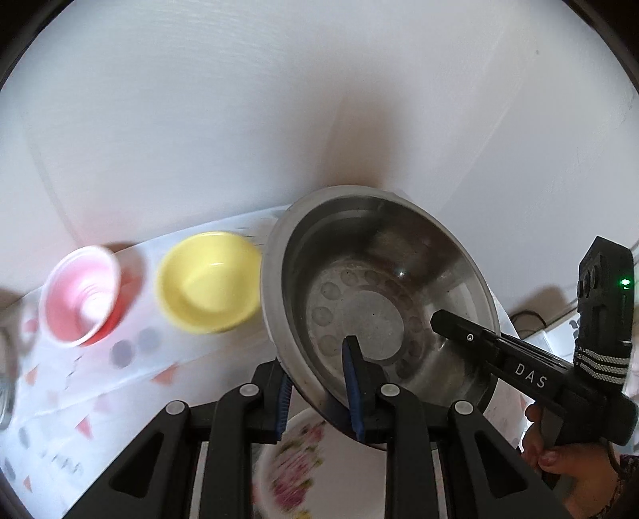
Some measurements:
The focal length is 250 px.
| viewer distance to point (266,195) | 0.353 meters |
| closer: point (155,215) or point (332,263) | Point (332,263) |
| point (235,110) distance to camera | 0.215 meters |
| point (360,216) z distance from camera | 0.167 meters |
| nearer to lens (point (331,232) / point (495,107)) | Point (331,232) |
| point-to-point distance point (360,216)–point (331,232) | 0.025 meters |
